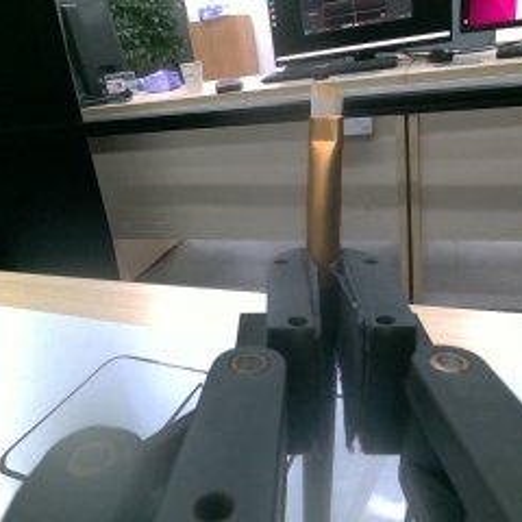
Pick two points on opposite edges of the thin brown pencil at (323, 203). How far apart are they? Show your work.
True size ≈ 4.0 cm
Opposite edges: (322, 268), (327, 86)
Apparent size = √((327 − 322)² + (268 − 86)²) = 182 px
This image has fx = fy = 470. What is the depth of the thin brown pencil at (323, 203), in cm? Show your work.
Distance from the camera = focal length × true size ÷ apparent size = 470 × 4.0 ÷ 182 = 10.3 cm
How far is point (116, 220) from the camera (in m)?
1.86
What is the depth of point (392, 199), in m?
1.43
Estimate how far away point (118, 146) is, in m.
1.70
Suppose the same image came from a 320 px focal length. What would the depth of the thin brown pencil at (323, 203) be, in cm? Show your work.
Distance from the camera = focal length × true size ÷ apparent size = 320 × 4.0 ÷ 182 = 7.0 cm
